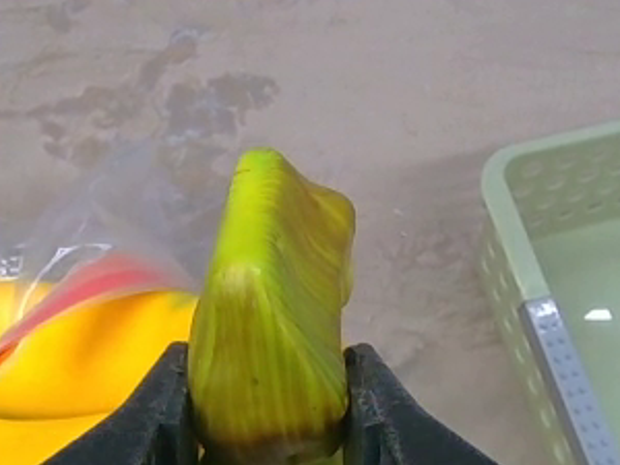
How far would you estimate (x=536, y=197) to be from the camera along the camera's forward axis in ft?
1.19

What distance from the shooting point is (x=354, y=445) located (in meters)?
0.11

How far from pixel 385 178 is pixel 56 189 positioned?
0.17m

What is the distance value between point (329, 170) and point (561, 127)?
0.13 m

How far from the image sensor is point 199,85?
44.3cm

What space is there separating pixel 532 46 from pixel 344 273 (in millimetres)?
363

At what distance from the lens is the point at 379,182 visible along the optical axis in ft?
1.37

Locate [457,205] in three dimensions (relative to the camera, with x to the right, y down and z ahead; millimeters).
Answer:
(74, -13, 413)

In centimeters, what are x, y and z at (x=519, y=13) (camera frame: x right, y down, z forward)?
(11.9, -12.4, 47.3)

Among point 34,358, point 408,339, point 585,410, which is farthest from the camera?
point 408,339

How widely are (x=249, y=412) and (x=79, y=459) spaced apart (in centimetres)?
3.2

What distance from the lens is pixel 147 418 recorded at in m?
0.10

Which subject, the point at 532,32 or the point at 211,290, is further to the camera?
the point at 532,32

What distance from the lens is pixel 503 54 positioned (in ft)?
1.51

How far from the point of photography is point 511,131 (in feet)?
1.43

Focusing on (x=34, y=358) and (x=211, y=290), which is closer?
(x=211, y=290)

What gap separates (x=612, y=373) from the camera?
372mm

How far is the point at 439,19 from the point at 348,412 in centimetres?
38.4

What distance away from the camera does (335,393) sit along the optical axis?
118mm

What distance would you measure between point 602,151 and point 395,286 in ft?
0.36

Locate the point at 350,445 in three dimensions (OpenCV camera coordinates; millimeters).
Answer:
(6, 31, 115)

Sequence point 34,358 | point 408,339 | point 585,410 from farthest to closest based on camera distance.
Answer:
point 408,339 → point 585,410 → point 34,358

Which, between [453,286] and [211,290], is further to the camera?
[453,286]
